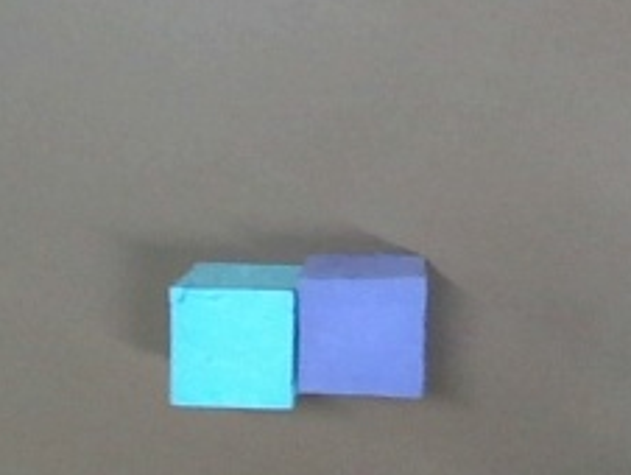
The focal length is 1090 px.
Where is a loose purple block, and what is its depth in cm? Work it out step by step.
Pixel: (364, 328)
Edge pixels: (297, 326), (428, 326)
Apparent span = 428 - 297 = 131 px
Physical span ~ 6.3 cm
Distance = focal length * physical span / apparent span = 1090 * 6.3 / 131 = 52.4 cm
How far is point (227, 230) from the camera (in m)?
0.574
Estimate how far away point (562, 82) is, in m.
0.570
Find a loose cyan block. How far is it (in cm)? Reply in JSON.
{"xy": [233, 342], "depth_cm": 51.9}
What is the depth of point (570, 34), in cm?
56.7
